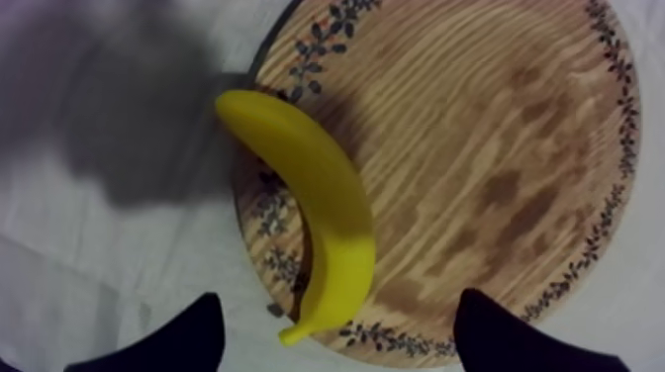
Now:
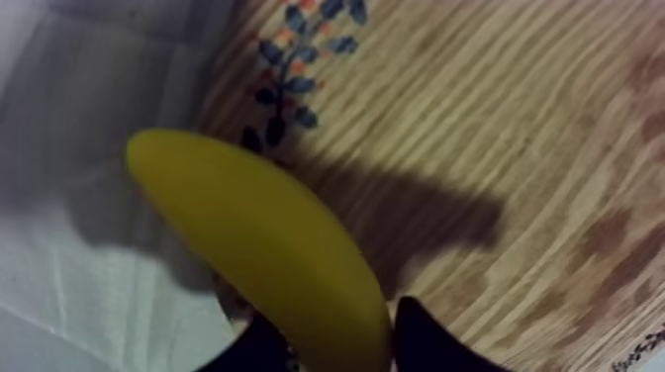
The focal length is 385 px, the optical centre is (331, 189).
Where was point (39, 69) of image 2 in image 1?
[129, 33]
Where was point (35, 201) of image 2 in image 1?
[94, 133]
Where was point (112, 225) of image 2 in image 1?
[159, 152]
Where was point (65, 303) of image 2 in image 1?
[91, 229]
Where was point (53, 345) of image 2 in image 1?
[62, 281]
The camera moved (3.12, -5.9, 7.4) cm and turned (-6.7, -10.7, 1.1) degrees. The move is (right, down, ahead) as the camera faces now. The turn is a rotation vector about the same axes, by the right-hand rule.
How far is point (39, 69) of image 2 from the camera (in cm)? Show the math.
In image 1: (129, 33)
Lens distortion: too large to triangulate
Depth by eye ≈ 10.7 cm
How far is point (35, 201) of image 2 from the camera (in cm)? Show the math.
In image 1: (94, 133)
Lens distortion: too large to triangulate
Depth by eye ≈ 13.3 cm
